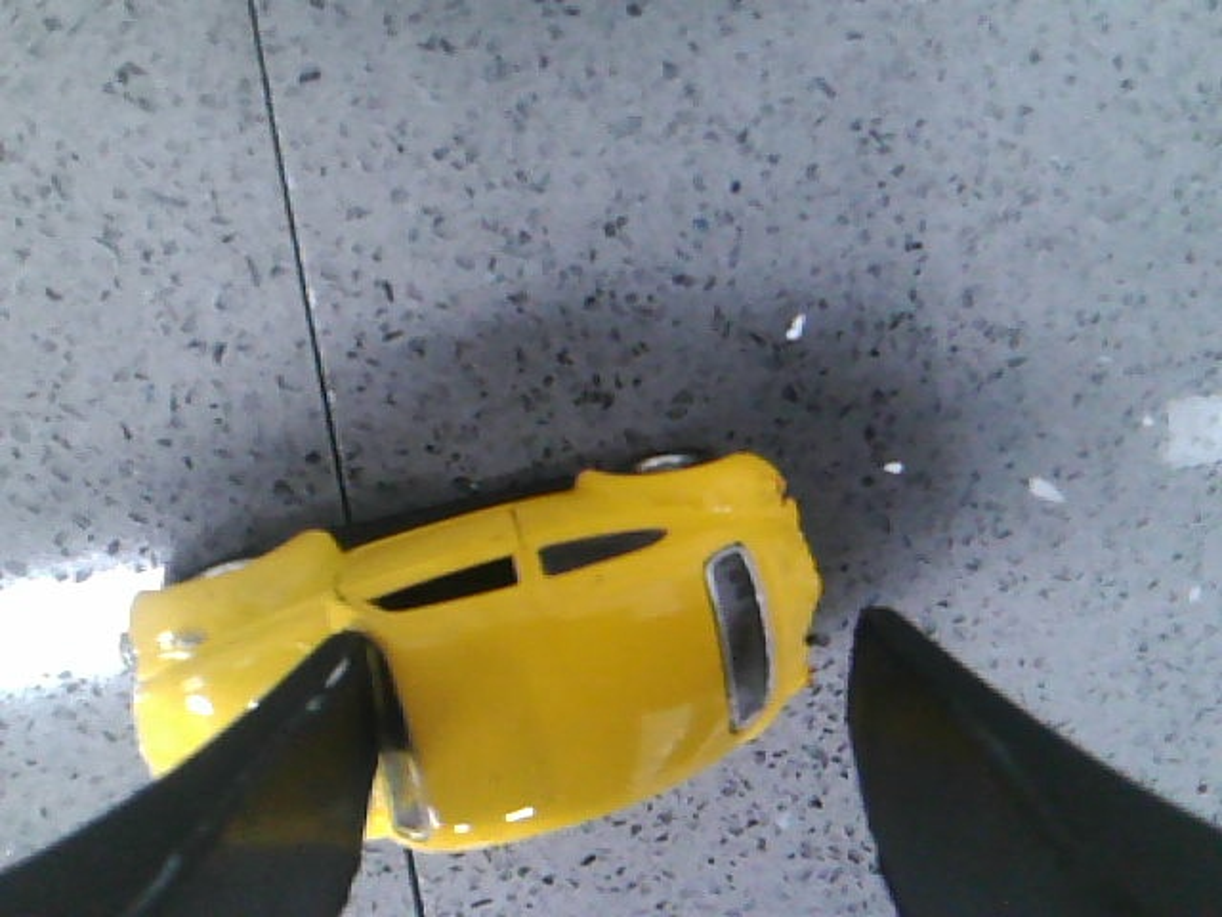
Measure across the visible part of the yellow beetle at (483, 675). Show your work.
Actual size ≈ 4.1 cm
Edge pixels: (449, 518), (518, 838)
Apparent size = √((518 − 449)² + (838 − 518)²) = 327 px
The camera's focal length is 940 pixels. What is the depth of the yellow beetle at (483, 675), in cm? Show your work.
Distance = focal length × actual size ÷ apparent size = 940 × 4.1 ÷ 327 = 11.8 cm
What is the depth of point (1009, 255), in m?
0.167
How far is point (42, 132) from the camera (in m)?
0.137
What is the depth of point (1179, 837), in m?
0.068
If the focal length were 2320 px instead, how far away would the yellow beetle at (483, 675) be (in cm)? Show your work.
Distance = focal length × actual size ÷ apparent size = 2320 × 4.1 ÷ 327 = 29.1 cm
